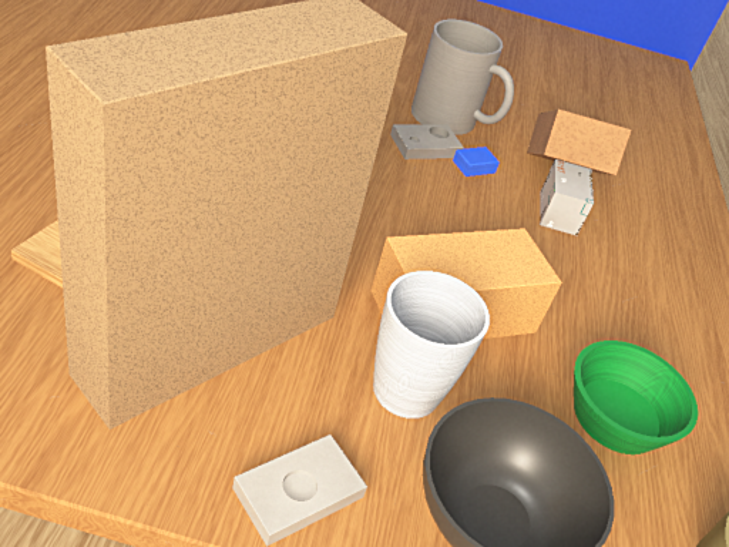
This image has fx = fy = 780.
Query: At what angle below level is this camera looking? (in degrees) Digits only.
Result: 42
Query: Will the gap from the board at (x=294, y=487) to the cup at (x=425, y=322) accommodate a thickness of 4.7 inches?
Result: no
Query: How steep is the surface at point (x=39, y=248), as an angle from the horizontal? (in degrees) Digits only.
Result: 0
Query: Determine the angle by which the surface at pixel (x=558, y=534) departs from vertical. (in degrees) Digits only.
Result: 45
